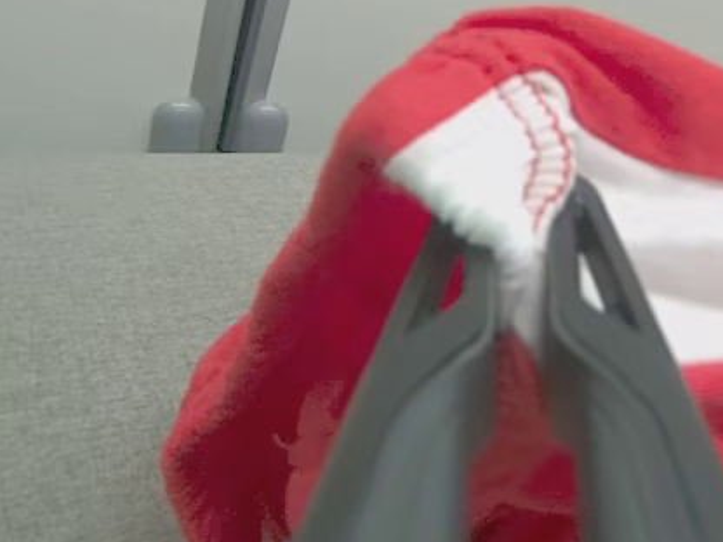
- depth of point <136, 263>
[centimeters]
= 35.5
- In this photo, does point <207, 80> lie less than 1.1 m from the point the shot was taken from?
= yes
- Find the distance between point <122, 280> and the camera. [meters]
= 0.344
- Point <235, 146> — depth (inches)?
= 30.0
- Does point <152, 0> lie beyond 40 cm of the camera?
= yes
